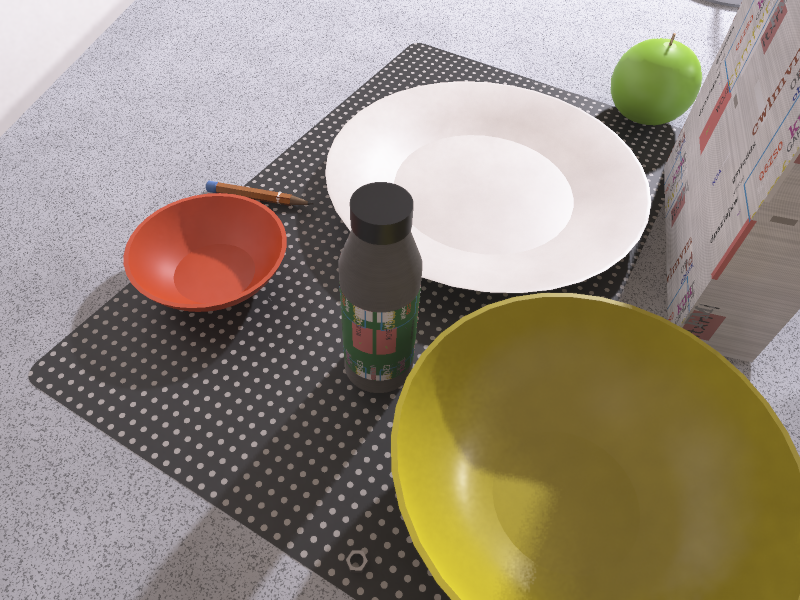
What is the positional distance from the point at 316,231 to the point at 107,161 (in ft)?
0.646

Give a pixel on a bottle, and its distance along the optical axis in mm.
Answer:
[380,288], 299 mm

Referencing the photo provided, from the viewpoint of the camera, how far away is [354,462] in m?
0.346

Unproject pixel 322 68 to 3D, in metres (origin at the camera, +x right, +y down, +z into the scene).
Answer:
(-0.078, -0.234, 0.609)

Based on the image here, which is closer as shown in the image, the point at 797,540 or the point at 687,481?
the point at 797,540

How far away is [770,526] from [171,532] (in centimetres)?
29.9

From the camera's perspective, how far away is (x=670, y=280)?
434mm

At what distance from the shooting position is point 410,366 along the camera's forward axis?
1.228 ft

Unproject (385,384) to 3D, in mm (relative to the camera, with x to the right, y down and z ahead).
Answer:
(-9, 52, 368)

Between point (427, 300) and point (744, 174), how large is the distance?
20.7cm

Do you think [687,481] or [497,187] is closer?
[687,481]

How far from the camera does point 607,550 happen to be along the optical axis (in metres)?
0.316

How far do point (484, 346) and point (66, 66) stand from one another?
0.568 metres

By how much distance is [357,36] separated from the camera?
652 mm

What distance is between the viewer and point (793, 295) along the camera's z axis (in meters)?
0.349

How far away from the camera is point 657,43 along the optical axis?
52.5cm

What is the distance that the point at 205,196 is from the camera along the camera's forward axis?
1.434 ft

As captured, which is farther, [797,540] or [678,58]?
[678,58]

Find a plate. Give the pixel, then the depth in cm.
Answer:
(497, 183), 50.0 cm
